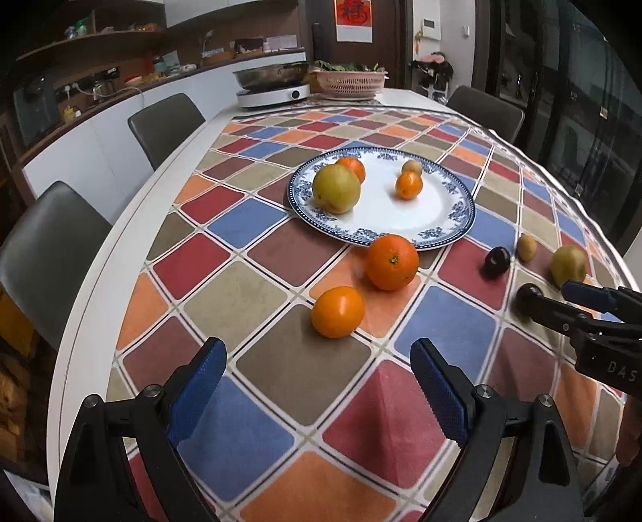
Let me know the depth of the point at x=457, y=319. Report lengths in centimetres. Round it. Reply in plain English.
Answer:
The point at x=457, y=319 lies at roughly 17 centimetres from the camera.
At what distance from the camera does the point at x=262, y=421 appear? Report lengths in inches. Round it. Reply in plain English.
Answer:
The distance from the camera to the point at x=262, y=421 is 5 inches.
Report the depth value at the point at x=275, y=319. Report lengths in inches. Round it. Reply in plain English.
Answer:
Seen from the camera, the point at x=275, y=319 lies at a depth of 7 inches.
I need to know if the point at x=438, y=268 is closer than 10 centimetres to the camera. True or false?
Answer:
False
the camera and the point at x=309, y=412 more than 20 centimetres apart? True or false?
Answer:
False
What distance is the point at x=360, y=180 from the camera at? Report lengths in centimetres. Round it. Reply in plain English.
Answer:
The point at x=360, y=180 appears at a camera distance of 26 centimetres.
